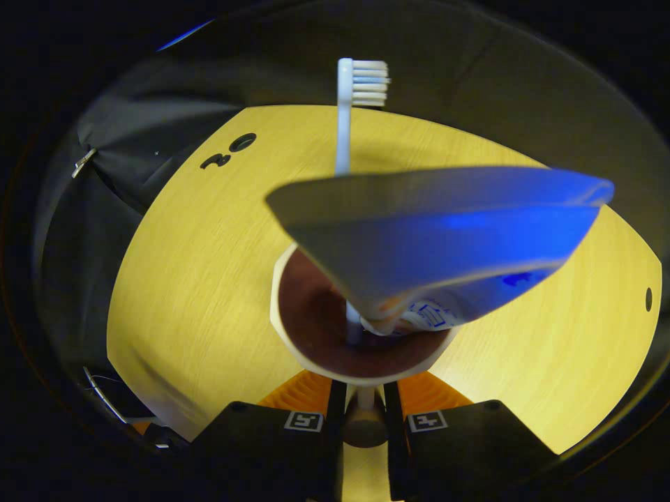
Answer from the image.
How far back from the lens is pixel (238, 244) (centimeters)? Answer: The camera is 25.6 cm from pixel (238, 244).
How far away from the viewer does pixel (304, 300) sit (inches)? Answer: Its depth is about 3.6 in.
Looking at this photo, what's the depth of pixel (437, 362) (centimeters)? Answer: It's roughly 16.6 cm from the lens.
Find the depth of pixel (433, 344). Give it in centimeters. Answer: Maybe 7.6 cm.
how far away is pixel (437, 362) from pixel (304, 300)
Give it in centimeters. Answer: Estimated: 15.8 cm.
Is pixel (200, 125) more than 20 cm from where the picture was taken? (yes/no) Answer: Yes
